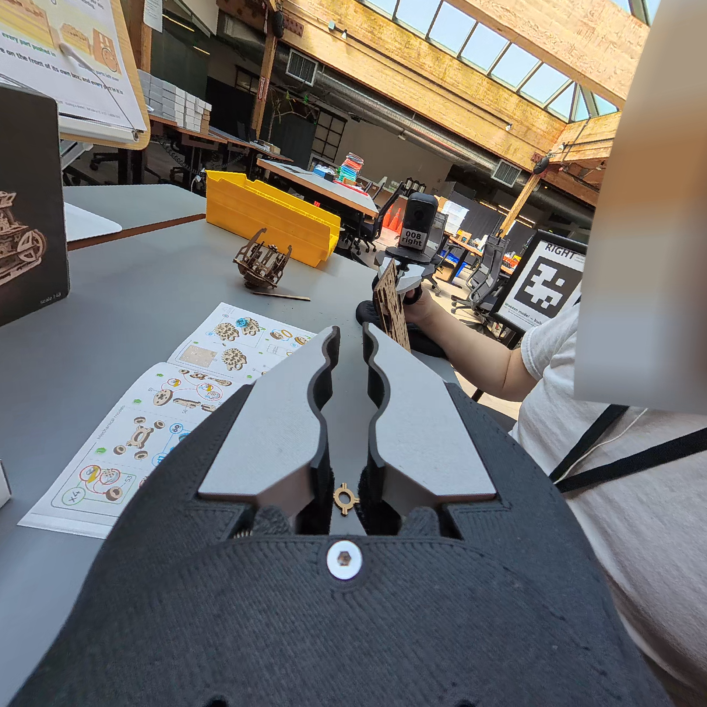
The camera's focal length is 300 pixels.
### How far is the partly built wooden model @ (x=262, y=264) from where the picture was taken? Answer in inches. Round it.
18 in.

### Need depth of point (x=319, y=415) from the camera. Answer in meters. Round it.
0.08 m.

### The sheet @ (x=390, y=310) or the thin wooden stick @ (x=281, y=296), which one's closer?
The sheet.

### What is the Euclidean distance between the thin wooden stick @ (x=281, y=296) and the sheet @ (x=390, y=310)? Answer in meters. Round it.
0.23 m.

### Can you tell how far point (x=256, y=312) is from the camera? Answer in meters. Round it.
0.43 m.

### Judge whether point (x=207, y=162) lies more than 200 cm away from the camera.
Yes.

